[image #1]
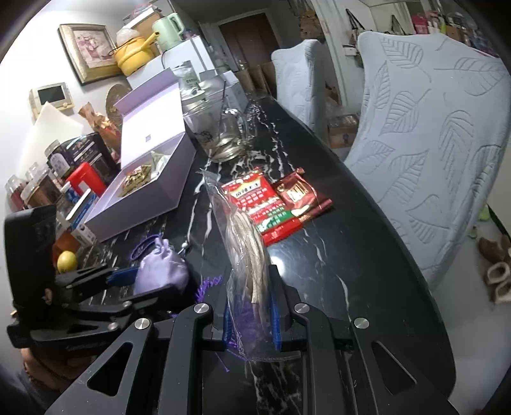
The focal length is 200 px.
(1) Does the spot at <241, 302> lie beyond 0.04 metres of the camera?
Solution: Yes.
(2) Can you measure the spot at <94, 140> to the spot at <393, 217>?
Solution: I'd say 0.822 metres.
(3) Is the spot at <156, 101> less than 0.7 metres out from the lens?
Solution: Yes.
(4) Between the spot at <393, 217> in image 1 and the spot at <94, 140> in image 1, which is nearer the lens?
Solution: Pretty sure it's the spot at <393, 217> in image 1.
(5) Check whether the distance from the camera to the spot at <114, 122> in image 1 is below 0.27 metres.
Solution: No.
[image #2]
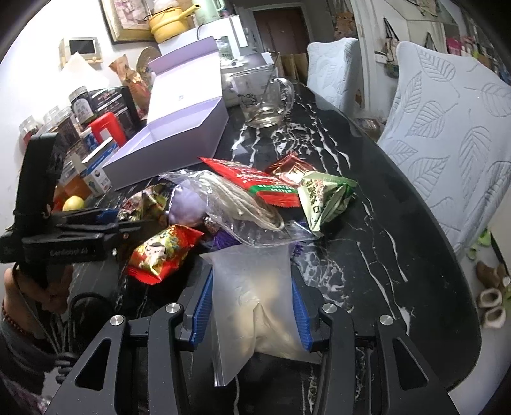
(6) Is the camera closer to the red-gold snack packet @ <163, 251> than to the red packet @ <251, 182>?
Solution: Yes.
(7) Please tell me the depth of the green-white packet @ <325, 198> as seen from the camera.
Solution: Somewhere near 0.140 metres.
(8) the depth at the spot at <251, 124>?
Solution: It's about 0.339 metres away.
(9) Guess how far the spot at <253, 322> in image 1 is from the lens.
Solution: The spot at <253, 322> in image 1 sits about 0.089 metres away.
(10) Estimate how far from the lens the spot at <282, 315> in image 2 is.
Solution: 0.099 metres, roughly.
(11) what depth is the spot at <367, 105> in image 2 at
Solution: Estimated at 1.481 metres.
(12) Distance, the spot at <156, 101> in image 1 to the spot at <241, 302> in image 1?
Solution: roughly 0.595 metres
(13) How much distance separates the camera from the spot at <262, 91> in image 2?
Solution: 0.278 metres.
